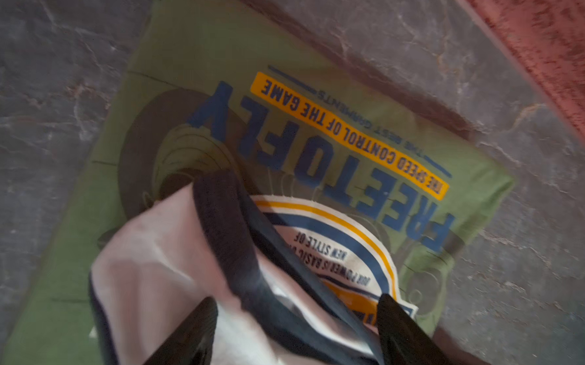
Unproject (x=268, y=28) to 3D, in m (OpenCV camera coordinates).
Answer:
(-0.013, -0.078, 0.119)

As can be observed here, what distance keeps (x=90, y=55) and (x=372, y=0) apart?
17.8cm

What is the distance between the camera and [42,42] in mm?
113

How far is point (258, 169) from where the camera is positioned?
0.406 ft

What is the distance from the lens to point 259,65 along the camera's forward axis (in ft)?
0.389

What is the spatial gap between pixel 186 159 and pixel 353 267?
0.111 meters

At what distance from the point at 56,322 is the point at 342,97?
175 millimetres

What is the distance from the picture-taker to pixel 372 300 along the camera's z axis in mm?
143

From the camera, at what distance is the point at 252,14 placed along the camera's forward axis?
116 mm

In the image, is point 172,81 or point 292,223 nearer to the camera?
point 172,81

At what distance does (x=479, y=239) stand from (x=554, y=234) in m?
0.110

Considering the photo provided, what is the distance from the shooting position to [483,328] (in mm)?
215

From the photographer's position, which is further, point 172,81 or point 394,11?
point 394,11

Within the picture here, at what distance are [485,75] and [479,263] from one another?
0.161 m

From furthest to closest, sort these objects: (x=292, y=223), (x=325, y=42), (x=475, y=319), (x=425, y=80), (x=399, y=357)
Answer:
(x=475, y=319), (x=425, y=80), (x=325, y=42), (x=292, y=223), (x=399, y=357)

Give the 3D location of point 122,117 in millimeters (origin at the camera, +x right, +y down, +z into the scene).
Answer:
(-76, -27, 101)

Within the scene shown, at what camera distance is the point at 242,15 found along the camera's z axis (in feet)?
0.375

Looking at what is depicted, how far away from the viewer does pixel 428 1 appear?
169 millimetres

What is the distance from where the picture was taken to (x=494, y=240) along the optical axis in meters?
0.208

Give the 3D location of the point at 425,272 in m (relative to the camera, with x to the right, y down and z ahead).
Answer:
(0.092, 0.058, 0.152)

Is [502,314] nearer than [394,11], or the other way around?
[394,11]

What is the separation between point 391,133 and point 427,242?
7.4 cm

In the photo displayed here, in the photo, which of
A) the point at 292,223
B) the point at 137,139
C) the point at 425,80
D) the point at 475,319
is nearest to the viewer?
the point at 137,139
